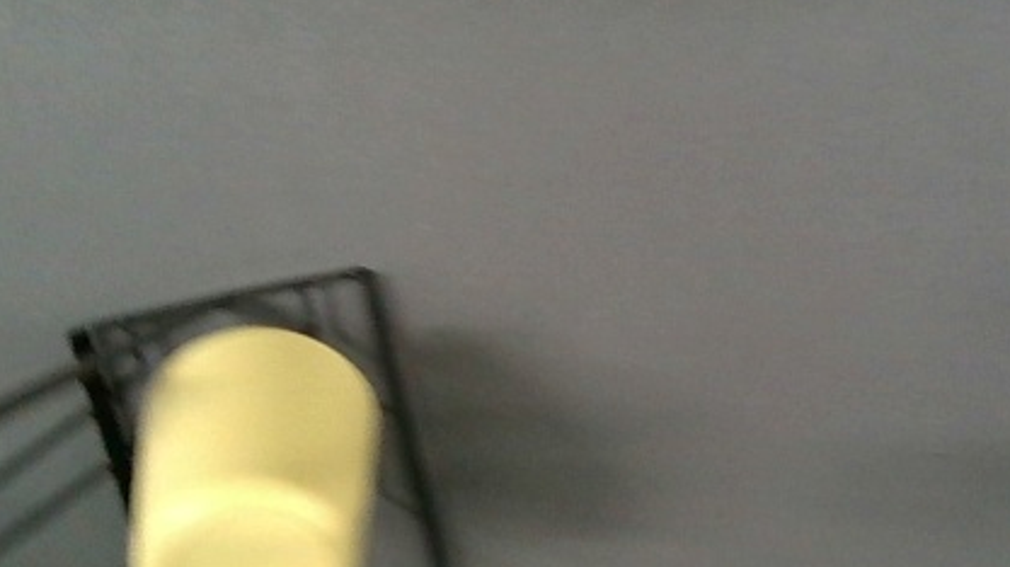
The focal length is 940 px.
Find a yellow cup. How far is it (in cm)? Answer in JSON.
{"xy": [260, 425], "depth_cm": 26.3}
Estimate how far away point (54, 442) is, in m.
0.414
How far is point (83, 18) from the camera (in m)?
0.372
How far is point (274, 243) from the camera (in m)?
0.390
